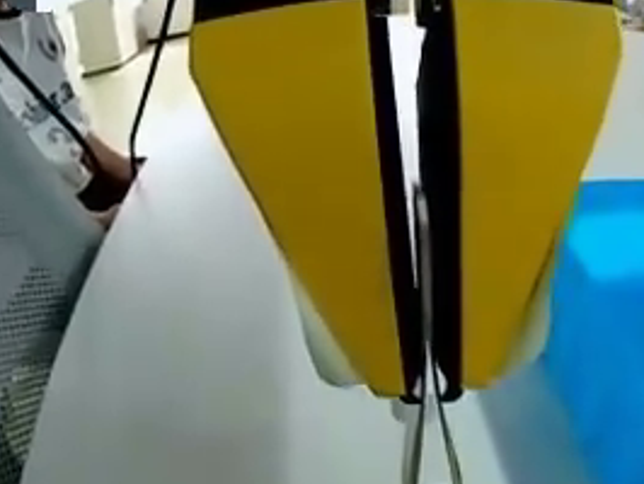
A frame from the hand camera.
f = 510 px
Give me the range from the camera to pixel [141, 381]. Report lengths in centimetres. 19.8 centimetres.
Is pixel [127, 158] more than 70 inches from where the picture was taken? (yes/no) No.
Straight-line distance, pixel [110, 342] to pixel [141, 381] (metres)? 0.033 metres.
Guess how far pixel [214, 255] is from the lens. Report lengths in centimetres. 26.2 centimetres.
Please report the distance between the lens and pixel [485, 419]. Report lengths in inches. 6.4 inches.
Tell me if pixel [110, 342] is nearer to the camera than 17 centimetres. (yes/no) No.
